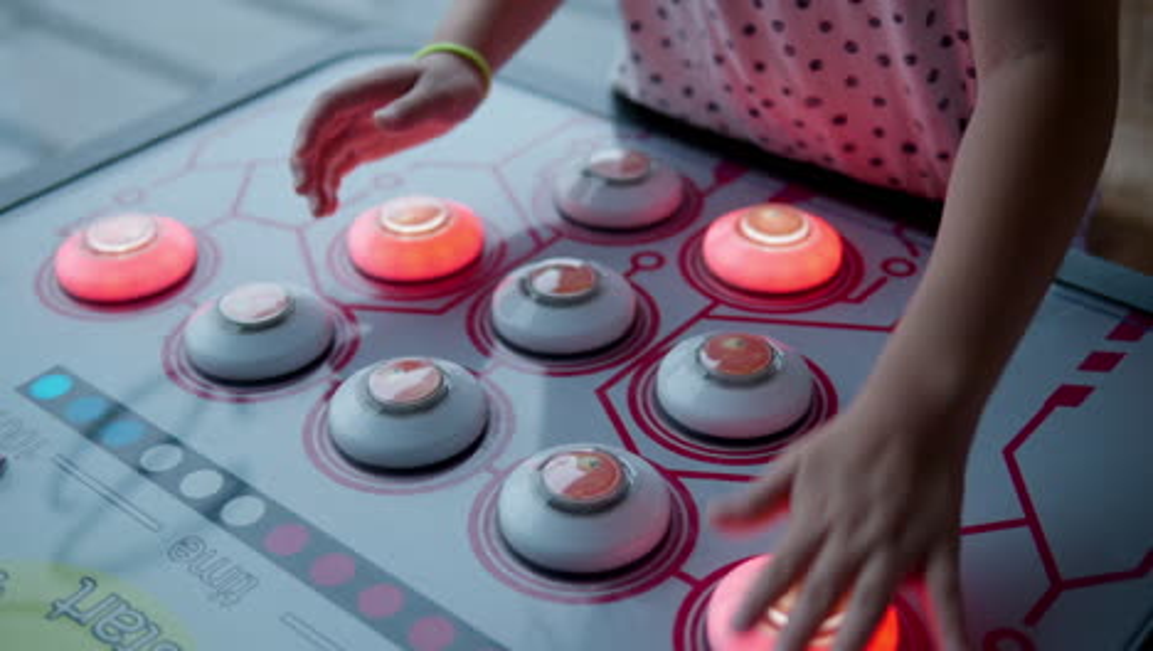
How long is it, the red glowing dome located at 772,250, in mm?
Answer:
86
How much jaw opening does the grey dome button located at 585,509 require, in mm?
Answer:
93
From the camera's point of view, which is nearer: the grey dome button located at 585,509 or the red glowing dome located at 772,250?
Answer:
grey dome button
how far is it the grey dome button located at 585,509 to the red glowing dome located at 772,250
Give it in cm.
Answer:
26.0
